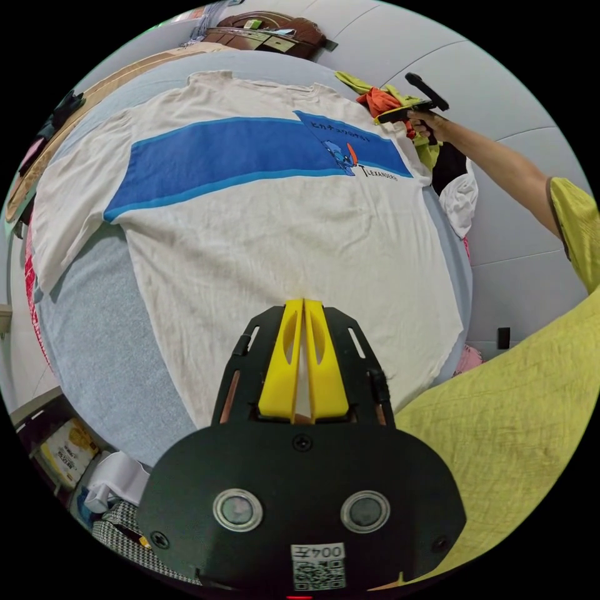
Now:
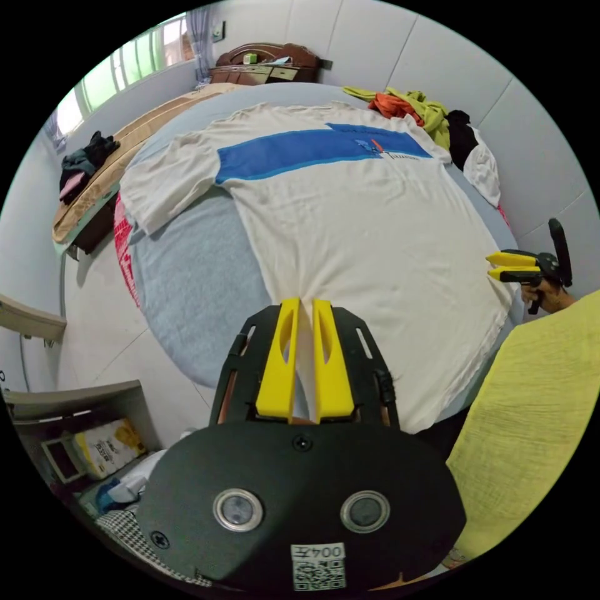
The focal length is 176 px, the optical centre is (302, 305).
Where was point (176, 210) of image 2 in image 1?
[68, 259]
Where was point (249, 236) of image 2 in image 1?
[145, 315]
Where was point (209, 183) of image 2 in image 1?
[98, 218]
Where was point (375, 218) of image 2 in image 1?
[320, 280]
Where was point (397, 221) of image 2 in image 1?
[348, 281]
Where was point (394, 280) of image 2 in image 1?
hidden
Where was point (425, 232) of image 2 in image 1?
[379, 293]
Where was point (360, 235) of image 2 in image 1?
hidden
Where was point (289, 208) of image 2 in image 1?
[199, 267]
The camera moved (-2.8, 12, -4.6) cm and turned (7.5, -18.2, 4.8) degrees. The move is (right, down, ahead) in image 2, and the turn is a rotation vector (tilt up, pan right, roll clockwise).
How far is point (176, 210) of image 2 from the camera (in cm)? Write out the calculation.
Same point in image 1: (68, 259)
Lens distortion: too large to triangulate
Depth by eye ≈ 19.3 cm
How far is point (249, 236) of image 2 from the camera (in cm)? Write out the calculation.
Same point in image 1: (145, 315)
Lens distortion: too large to triangulate
Depth by eye ≈ 20.0 cm
